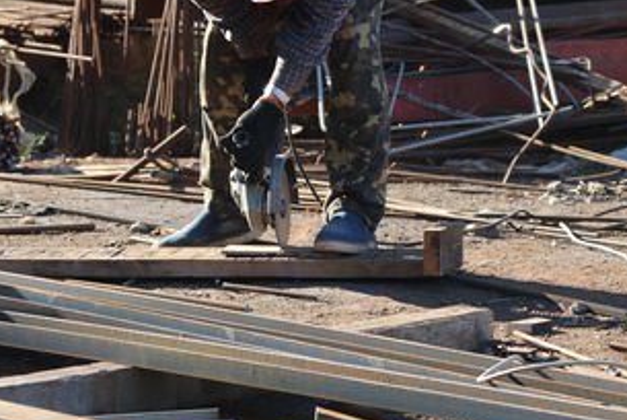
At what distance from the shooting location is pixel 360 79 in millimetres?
13167

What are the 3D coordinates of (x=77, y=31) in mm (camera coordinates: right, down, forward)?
(-1240, -932, 19661)

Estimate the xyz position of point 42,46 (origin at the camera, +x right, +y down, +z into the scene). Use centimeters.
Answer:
(-145, -87, 1998)

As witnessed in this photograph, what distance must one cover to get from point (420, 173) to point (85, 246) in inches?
143

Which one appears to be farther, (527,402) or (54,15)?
(54,15)

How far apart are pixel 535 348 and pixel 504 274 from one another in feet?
7.22

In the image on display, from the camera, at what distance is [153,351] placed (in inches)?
394

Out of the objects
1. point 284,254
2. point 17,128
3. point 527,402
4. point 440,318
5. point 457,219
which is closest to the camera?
point 527,402

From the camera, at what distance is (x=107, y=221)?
15.6 meters

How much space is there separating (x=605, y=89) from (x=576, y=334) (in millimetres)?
7551

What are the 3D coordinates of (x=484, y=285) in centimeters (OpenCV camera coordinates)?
(59, 26, 1301)

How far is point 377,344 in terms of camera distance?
10.4 m

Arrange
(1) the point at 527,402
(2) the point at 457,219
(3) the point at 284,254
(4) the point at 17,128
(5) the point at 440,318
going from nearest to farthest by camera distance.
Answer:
(1) the point at 527,402, (5) the point at 440,318, (3) the point at 284,254, (2) the point at 457,219, (4) the point at 17,128

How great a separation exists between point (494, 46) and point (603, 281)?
249 inches

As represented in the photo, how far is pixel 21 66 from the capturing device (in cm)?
1933

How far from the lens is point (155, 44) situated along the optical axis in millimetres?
19673

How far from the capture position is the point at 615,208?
52.6 ft

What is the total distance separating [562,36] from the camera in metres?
20.3

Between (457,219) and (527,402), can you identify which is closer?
(527,402)

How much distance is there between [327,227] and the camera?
13.3 metres

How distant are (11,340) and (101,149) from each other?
30.2 feet

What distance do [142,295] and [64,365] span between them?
60 cm

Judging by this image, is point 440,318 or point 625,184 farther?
point 625,184
